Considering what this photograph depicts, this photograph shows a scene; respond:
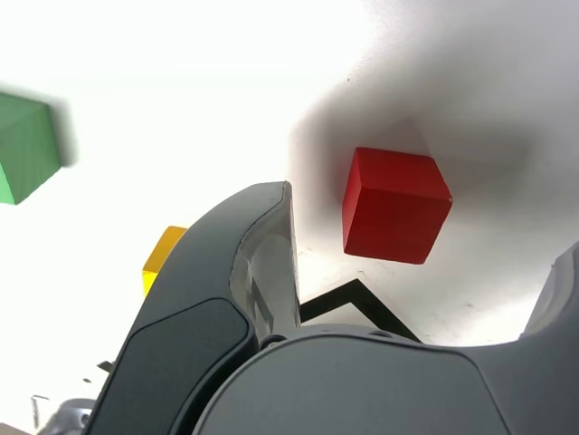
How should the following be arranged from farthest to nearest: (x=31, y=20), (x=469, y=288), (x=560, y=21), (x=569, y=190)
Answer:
(x=469, y=288)
(x=569, y=190)
(x=31, y=20)
(x=560, y=21)

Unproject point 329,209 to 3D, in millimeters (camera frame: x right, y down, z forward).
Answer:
(25, -5, 208)

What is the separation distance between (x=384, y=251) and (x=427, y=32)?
9.7 centimetres

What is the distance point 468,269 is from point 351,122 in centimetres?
12.7

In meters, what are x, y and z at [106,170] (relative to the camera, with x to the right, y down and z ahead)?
(-0.107, -0.028, 0.208)

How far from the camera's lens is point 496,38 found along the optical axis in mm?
145

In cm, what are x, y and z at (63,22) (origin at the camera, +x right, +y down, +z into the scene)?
(-10.2, -8.9, 15.9)

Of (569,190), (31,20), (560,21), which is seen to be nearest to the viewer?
(560,21)

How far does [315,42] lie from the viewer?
154 mm

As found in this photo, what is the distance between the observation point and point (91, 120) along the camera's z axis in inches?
7.41

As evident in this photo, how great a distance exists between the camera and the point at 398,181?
0.16 meters

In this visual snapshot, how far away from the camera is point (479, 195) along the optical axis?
0.628 ft

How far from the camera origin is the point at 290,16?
0.15 meters

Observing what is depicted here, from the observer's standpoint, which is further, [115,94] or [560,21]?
[115,94]

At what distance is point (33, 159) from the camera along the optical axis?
0.605 ft

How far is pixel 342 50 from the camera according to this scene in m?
0.15

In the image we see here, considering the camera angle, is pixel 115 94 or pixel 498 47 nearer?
pixel 498 47

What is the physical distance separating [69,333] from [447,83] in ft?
1.19

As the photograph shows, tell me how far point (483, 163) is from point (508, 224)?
1.81 inches

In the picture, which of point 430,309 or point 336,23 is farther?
point 430,309

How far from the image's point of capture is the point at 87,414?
1.320ft

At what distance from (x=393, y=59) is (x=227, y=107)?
0.265ft

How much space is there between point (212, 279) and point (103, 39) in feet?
0.47
